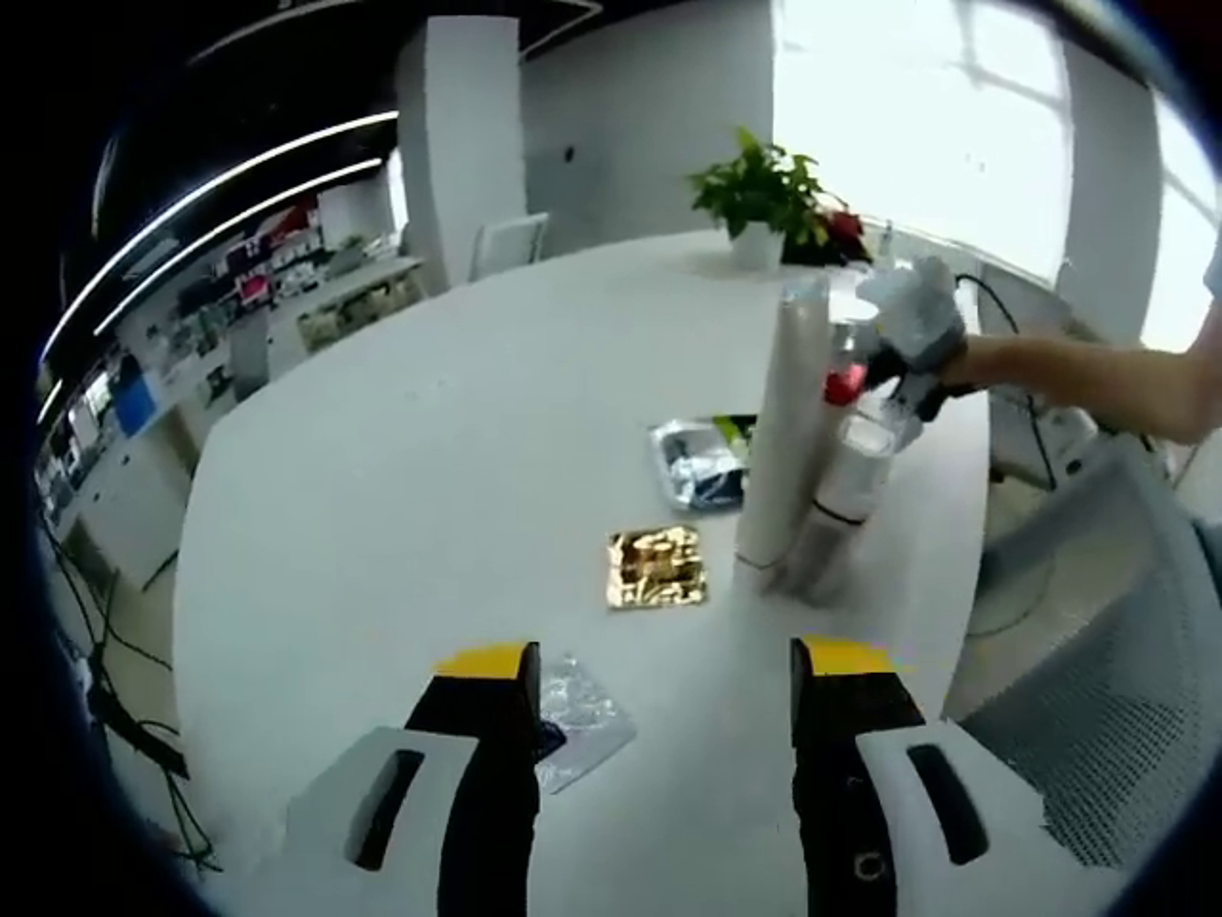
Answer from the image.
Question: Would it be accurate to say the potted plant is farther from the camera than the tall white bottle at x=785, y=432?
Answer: Yes.

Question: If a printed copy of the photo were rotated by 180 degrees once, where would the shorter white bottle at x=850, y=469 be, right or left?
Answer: Left.

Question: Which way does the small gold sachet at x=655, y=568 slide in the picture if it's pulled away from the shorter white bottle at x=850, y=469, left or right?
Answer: Left.

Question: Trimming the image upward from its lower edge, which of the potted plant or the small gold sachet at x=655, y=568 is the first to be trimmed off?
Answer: The small gold sachet.

